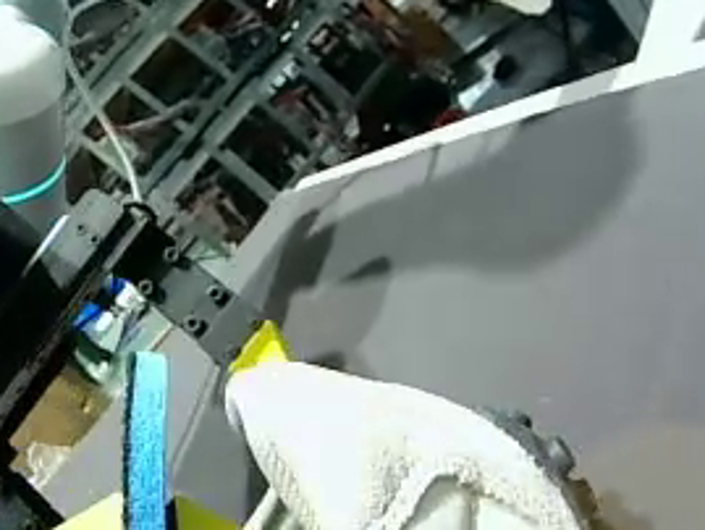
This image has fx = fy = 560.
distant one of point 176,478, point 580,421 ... Point 176,478
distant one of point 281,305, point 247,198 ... Point 247,198
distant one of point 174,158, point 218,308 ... Point 174,158
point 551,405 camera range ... 206 mm
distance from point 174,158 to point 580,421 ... 2187 mm
